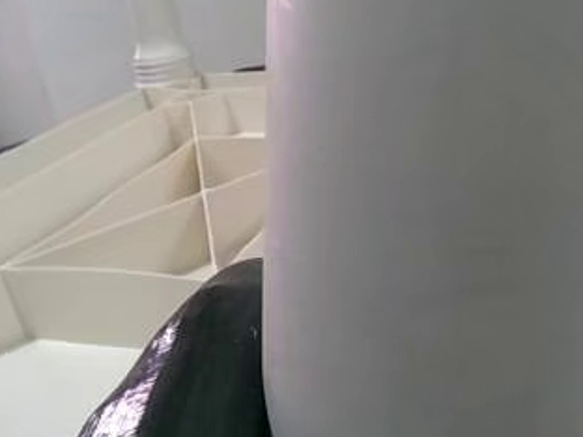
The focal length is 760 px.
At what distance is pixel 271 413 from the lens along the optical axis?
6.4 cm

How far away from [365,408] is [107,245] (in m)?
0.325

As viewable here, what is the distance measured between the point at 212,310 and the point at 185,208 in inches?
12.55

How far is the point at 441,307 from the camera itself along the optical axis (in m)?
0.053

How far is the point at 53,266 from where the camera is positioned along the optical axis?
0.356m

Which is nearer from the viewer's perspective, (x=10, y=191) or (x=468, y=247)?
(x=468, y=247)

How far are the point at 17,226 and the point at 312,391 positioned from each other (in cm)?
41.9

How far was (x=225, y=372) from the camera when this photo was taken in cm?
6.5

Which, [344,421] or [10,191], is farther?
[10,191]

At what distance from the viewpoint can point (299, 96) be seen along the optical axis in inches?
2.28

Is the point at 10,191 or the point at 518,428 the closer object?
the point at 518,428

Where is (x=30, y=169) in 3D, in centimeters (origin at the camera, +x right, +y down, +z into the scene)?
(-16.2, -3.1, 49.0)

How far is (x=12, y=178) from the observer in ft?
1.572

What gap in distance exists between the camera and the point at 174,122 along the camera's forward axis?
0.580 meters

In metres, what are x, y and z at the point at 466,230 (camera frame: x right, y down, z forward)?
(0.012, 0.001, 0.052)

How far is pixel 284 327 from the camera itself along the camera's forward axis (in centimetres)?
6.1

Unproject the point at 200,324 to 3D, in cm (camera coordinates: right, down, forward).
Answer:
(-0.8, 1.0, 7.0)

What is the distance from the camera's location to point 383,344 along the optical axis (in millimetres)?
55

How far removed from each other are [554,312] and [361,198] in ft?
0.052

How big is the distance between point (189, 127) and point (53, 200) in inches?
5.67
